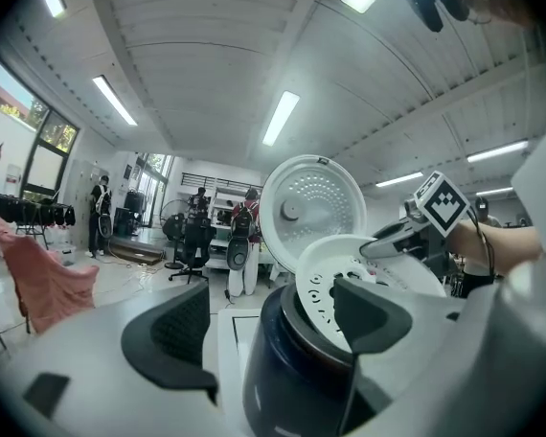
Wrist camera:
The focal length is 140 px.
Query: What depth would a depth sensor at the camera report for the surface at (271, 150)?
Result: 3.2 metres
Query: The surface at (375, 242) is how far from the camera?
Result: 0.2 metres
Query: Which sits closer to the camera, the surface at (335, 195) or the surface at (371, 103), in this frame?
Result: the surface at (335, 195)
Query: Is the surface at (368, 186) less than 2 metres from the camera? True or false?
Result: false
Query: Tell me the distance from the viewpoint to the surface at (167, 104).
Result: 1.7 metres
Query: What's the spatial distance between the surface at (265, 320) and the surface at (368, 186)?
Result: 5.4 metres
